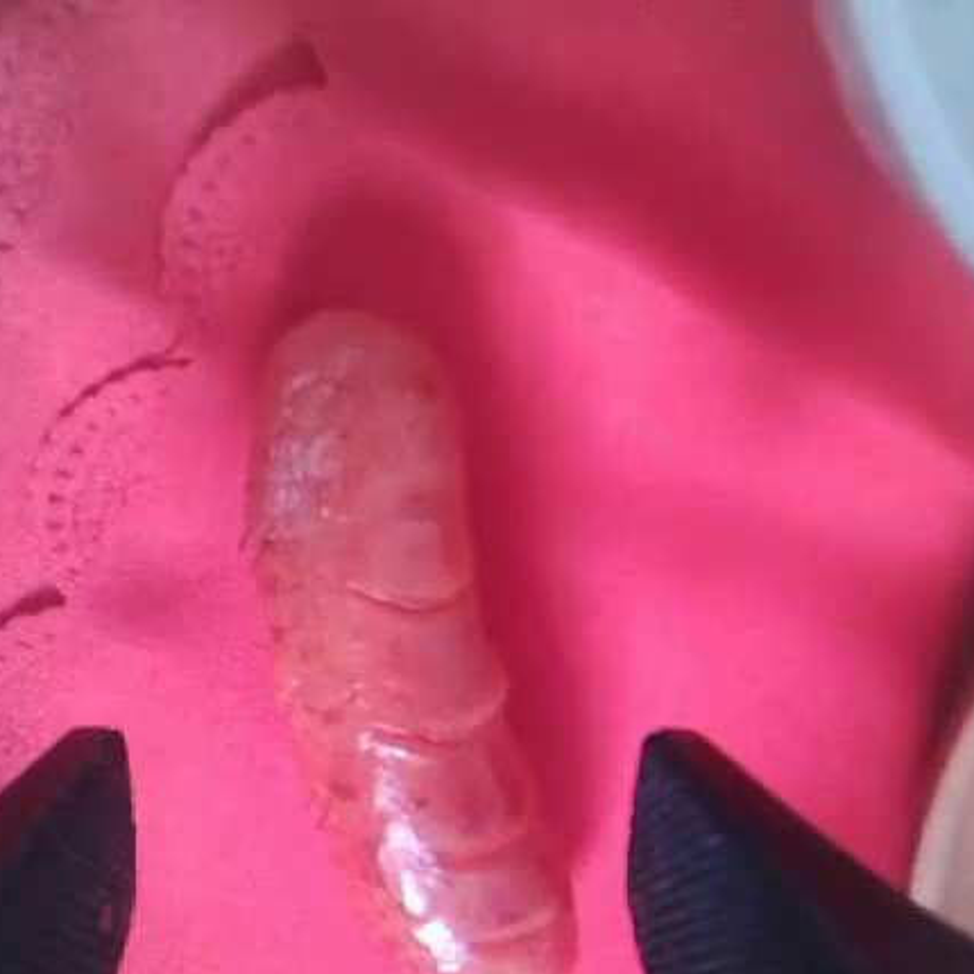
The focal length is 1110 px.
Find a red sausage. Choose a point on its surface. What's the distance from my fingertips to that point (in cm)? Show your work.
Where the fingertips would meet: pixel (392, 812), depth ≈ 12.0 cm
Red sausage: pixel (390, 678), depth ≈ 13.0 cm
Ahead = object depth - fingertip depth = 13.0 - 12.0 = 1.0 cm
Right of the fingertips ≈ 0.0 cm
Down from the fingertips ≈ -1.3 cm
Total distance = sqrt(ahead^2 + right^2 + down^2) = sqrt(1.0^2 + 0.0^2 + (-1.3)^2) = 1.6 cm
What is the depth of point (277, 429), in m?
0.133
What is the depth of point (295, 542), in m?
0.130
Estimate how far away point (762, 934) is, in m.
0.086
